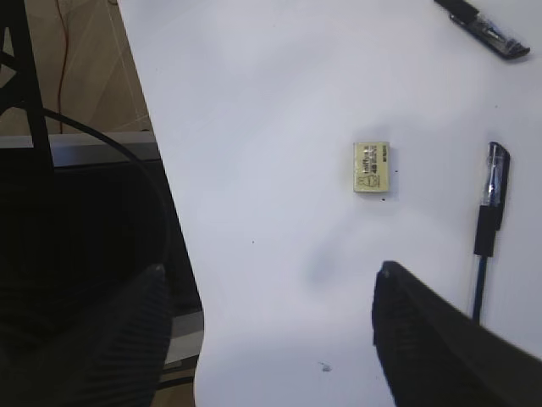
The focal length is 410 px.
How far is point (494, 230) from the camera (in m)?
0.247
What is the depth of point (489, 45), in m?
0.261
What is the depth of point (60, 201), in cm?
50.8
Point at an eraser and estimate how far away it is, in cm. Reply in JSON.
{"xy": [372, 167], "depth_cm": 26.2}
